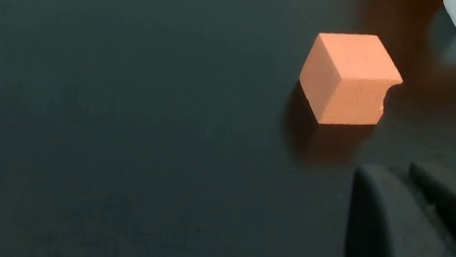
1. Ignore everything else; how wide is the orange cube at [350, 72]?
59 millimeters
